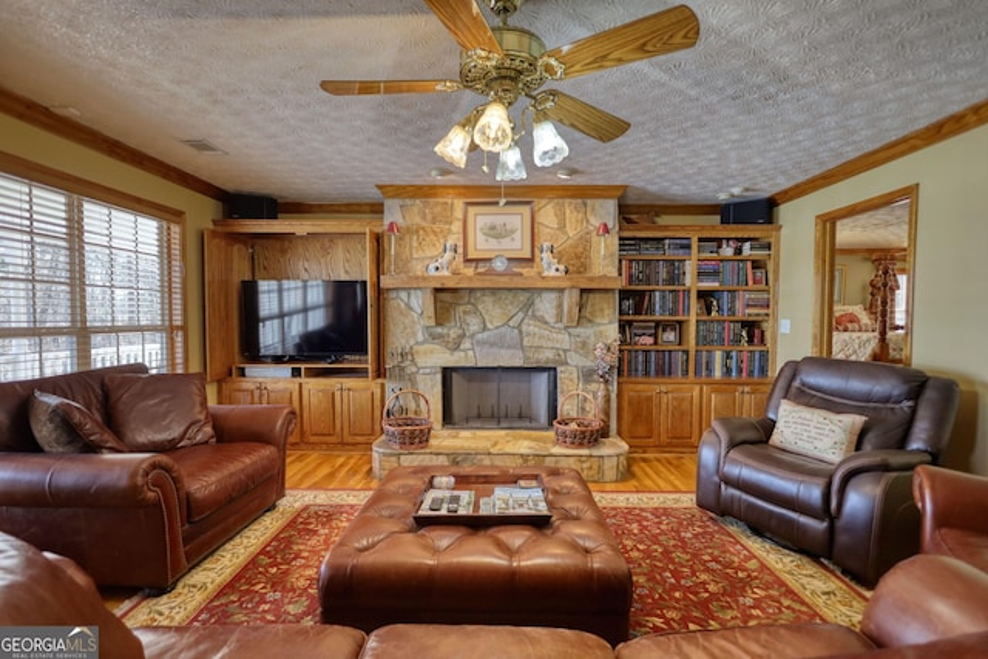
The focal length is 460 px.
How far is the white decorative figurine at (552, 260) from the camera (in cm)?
408.2
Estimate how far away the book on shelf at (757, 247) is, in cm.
443.8
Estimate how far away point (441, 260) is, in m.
4.05
